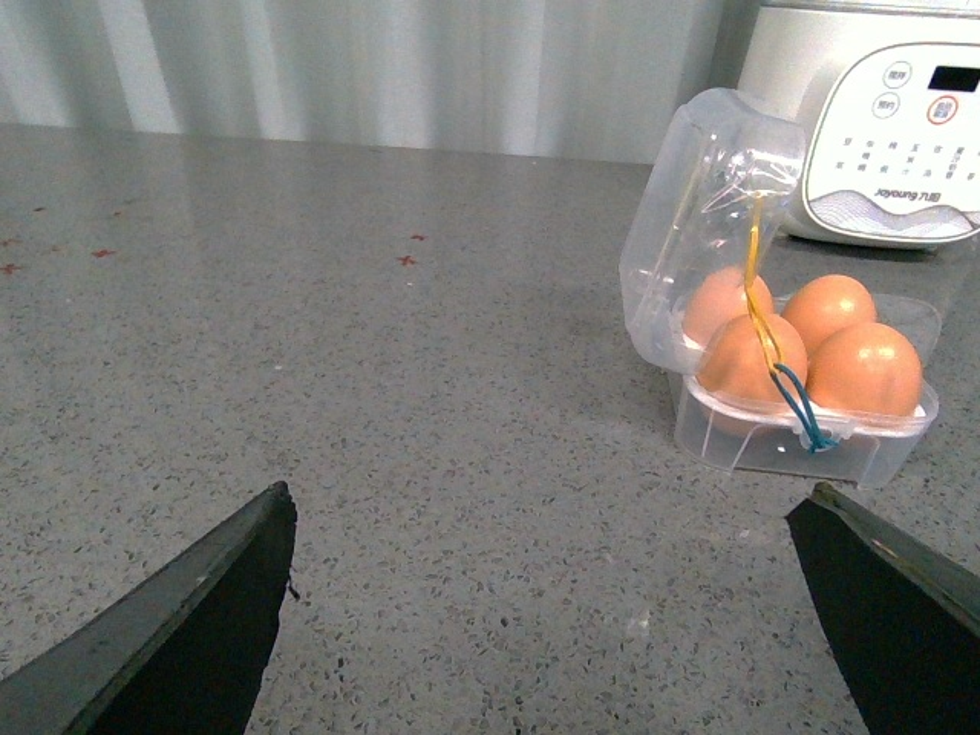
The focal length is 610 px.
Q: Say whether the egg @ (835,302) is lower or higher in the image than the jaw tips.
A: In the image, the egg @ (835,302) appears higher than the jaw tips.
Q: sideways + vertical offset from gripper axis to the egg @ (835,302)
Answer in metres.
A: Move the gripper 0.149 metres right and 0.039 metres down.
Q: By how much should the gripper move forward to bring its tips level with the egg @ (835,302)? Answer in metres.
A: Roughly 0.178 metres.
